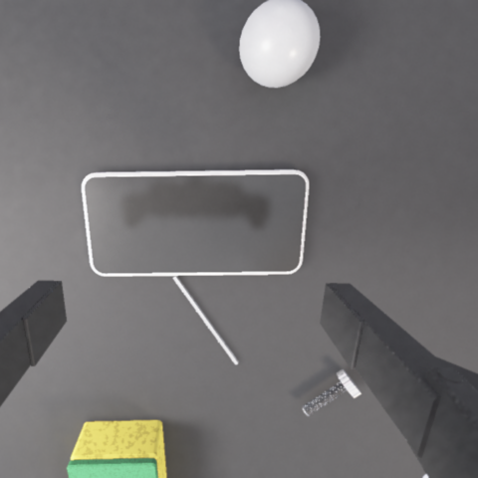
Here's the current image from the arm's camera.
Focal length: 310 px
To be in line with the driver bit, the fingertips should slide 0.8 cm right.
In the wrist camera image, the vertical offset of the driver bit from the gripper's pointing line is 6.0 cm down.
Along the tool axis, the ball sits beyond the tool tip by 5.2 cm.
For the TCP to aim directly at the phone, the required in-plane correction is 0.1 cm right and 1.3 cm up.
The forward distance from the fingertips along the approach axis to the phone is 8.0 cm.
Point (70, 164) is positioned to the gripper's left.
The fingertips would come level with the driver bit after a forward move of 8.3 cm.
